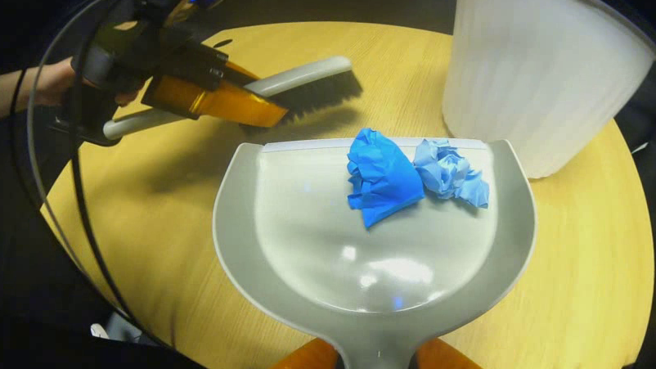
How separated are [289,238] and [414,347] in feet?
0.33

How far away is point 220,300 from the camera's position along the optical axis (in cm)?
17.7

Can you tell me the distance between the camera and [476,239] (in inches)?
5.49

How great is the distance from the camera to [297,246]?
159 millimetres

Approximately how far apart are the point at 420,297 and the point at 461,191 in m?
0.08

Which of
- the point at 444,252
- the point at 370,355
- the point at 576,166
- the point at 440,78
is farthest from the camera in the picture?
the point at 440,78

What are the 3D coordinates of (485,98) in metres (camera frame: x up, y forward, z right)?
(0.072, 0.152, 0.100)

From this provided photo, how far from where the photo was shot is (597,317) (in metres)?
0.11

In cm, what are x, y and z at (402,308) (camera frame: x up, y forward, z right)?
(-7.6, 12.7, 4.0)

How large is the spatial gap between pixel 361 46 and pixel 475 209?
0.34 metres

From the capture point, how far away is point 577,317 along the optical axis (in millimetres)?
115

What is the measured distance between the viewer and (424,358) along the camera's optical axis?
85mm

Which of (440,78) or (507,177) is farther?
(440,78)

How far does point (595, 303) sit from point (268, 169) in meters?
0.29

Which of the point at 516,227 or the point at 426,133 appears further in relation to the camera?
the point at 426,133

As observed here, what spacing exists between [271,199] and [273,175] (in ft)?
0.07

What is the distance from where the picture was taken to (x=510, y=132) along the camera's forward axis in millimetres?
155

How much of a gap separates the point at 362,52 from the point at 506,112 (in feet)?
0.87

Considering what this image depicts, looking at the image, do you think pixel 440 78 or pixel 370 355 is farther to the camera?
pixel 440 78

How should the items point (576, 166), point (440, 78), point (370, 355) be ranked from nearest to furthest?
point (370, 355)
point (576, 166)
point (440, 78)

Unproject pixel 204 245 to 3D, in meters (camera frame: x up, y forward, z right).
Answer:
(-0.052, 0.206, -0.107)

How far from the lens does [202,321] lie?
0.550 feet

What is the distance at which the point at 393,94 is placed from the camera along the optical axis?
27.9 centimetres
